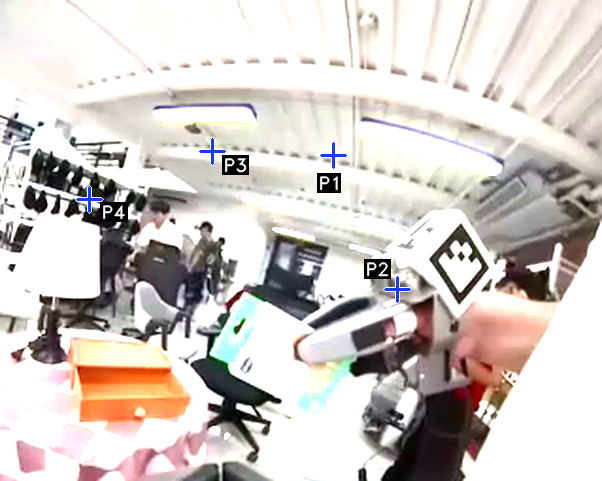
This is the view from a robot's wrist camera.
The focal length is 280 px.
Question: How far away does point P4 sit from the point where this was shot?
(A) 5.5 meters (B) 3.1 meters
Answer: (B)

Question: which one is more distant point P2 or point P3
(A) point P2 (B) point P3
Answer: (B)

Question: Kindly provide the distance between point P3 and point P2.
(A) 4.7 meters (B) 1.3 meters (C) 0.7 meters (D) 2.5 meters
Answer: (A)

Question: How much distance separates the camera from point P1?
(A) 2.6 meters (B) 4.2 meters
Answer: (B)

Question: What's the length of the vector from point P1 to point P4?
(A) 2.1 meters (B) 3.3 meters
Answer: (B)

